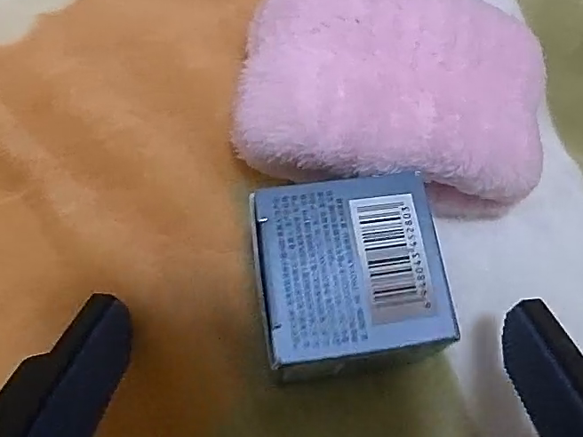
Give me the width of the blue box, please. A rough figure will do.
4 centimetres or so.
How far back from the lens is the pink towel? A rough figure will do.
That's 12 centimetres.
